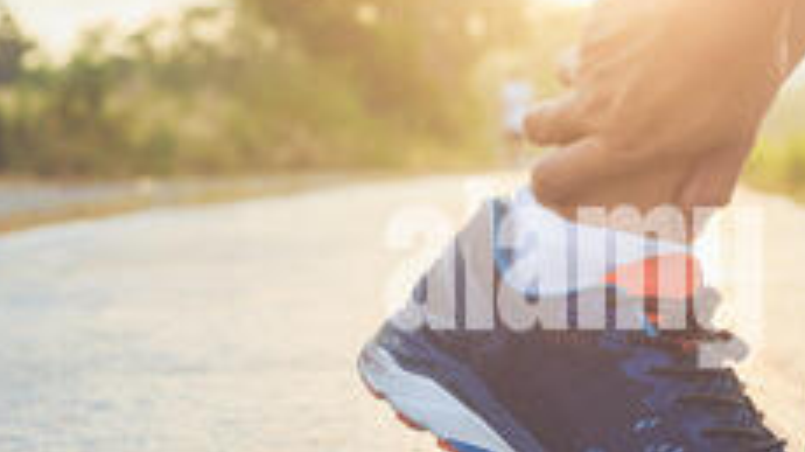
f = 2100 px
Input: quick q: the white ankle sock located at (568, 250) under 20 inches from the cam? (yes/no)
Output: No.
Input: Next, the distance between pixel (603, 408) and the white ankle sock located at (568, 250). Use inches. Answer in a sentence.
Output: distance from pixel (603, 408) to the white ankle sock located at (568, 250) is roughly 3.1 inches
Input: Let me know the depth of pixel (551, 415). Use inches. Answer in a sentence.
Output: From where the picture was taken, pixel (551, 415) is about 39.5 inches away.
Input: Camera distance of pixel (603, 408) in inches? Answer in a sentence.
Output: Looking through the camera, pixel (603, 408) is about 39.1 inches away.
